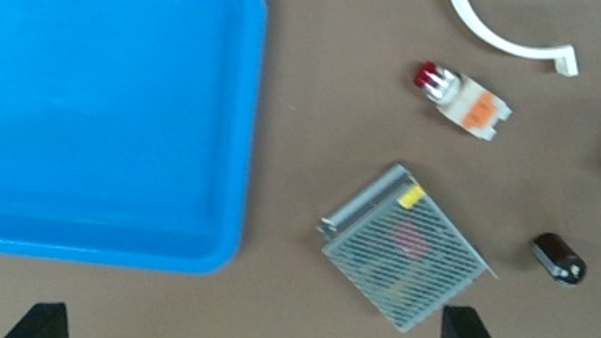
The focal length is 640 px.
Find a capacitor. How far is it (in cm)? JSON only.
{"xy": [559, 258], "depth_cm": 54.6}
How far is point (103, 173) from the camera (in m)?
0.554
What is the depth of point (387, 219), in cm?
53.4
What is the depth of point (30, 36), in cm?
52.2
